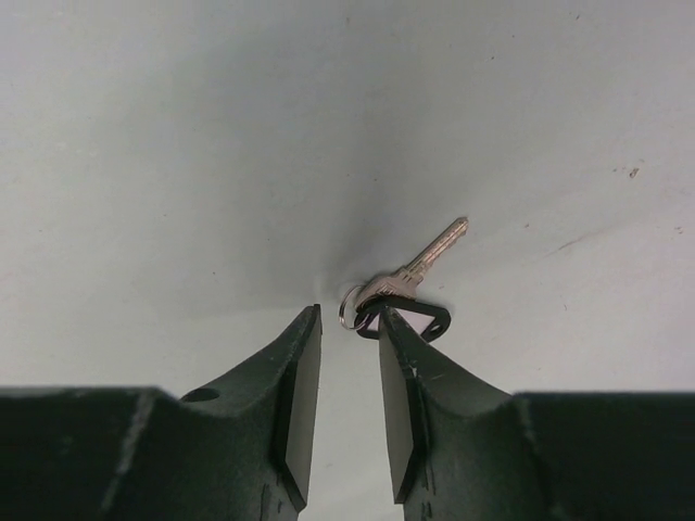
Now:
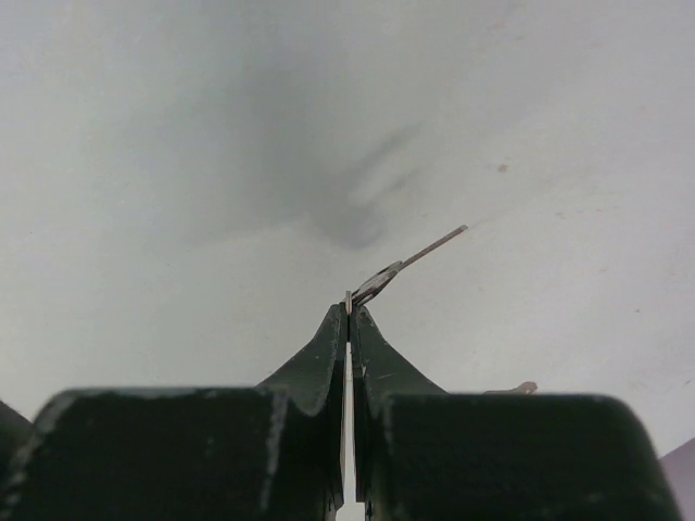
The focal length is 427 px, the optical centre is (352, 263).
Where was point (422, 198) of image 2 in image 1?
[527, 204]
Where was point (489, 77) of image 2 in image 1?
[647, 53]
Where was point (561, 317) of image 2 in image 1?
[637, 335]
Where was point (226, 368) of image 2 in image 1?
hidden
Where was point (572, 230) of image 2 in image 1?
[680, 245]
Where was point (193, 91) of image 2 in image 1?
[263, 51]
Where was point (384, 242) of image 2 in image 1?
[471, 254]
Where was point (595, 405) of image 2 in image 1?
on the gripper
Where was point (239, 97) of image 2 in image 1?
[325, 63]
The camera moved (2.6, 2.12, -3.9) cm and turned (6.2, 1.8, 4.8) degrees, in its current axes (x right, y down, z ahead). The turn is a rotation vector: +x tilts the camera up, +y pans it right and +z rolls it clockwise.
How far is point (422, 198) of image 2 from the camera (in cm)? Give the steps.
Same point in image 1: (527, 204)
Lens distortion: small
Corrected for the turn = (527, 204) rotated by (-6.2, -1.8, -4.8) degrees = (506, 237)
Shift in x = 506 - 422 = 84 px
Pixels from centre = 506 - 352 = 154 px
Depth = (focal length × move right - pixels from centre × move ahead) / shift = (427 × 2.6 - 154 × (-3.9)) / 84 = (1110.2 - (-600.6)) / 84 = 1710.8 / 84 = 20.4 cm
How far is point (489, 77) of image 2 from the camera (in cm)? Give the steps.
Same point in image 1: (647, 53)
Lens distortion: small
Corrected for the turn = (647, 53) rotated by (-6.2, -1.8, -4.8) degrees = (599, 90)
Shift in x = 599 - 489 = 110 px
Pixels from centre = 599 - 352 = 247 px
Depth = (focal length × move right - pixels from centre × move ahead) / shift = (427 × 2.6 - 247 × (-3.9)) / 110 = (1110.2 - (-963.3)) / 110 = 2073.5 / 110 = 18.9 cm
